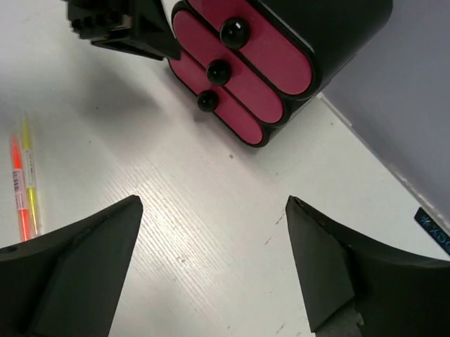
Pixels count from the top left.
1. Could you work out how far sideways the hand must move to line up with the drawer at pixel column 194, row 36?
[A] 1.3 in to the right [B] 1.3 in to the left
B
2. from the fingertips, is the orange marker under 24 in away
[A] No [B] Yes
B
3. Along the line the hand is pointing, how far ahead of the fingertips does the drawer at pixel column 194, row 36 lie?
[A] 28.5 in [B] 10.0 in [C] 16.9 in [D] 5.9 in
B
